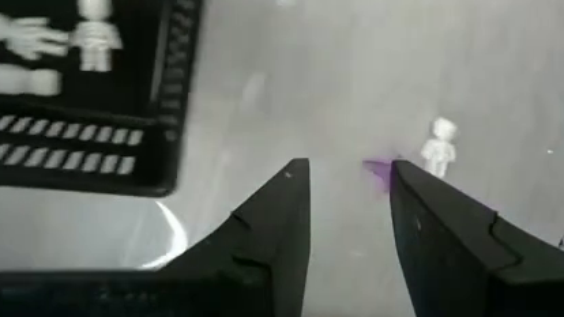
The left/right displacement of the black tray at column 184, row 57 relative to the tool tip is 6.0 centimeters left.
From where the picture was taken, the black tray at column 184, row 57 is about 17.3 centimeters away.
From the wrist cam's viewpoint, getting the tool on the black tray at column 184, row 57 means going up.
